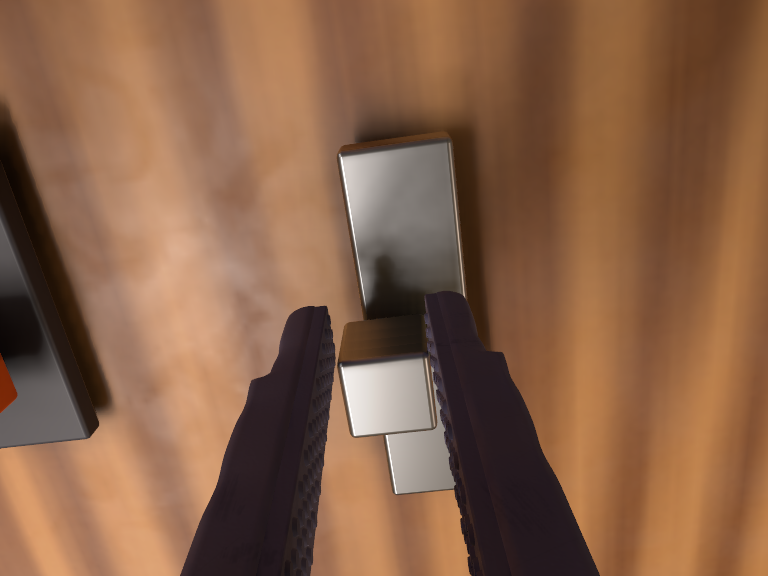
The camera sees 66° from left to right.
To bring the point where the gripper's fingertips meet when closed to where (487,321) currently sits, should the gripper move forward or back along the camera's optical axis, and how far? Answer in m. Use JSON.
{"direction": "forward", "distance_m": 0.053}

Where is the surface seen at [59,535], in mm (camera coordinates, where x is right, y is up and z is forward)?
(-143, -109, 263)

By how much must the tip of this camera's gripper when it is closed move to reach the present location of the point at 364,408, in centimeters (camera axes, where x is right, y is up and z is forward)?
(-0.4, -2.4, 0.2)

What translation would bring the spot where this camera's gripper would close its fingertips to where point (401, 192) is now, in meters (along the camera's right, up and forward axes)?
(0.007, 0.040, 0.013)

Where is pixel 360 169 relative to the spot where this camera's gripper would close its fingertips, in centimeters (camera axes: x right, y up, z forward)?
(-0.6, 4.6, 1.1)

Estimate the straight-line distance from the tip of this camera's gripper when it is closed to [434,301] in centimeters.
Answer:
1.9

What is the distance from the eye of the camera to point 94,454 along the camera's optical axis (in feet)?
0.81

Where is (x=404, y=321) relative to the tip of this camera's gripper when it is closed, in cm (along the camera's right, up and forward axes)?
(0.8, 0.0, 1.6)

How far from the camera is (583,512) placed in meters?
0.25

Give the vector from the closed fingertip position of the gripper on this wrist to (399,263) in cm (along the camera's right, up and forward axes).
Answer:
(0.6, 1.9, 2.2)

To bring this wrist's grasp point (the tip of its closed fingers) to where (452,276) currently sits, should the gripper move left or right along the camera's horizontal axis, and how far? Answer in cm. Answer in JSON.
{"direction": "right", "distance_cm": 2.3}

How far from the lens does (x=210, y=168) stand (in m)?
0.20

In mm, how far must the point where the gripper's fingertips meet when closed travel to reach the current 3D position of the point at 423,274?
31

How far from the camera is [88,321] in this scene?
224 mm

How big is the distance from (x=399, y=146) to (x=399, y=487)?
0.411ft

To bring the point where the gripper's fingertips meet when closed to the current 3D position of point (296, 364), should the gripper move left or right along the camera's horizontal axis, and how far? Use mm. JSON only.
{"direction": "left", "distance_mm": 18}

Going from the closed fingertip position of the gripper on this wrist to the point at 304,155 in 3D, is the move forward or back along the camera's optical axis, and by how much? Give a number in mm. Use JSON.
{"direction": "forward", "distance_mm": 31}

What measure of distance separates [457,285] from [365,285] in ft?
0.10

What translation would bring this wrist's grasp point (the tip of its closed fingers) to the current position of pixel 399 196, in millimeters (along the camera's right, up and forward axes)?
(6, 39, 13)

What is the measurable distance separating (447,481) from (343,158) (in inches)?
4.88
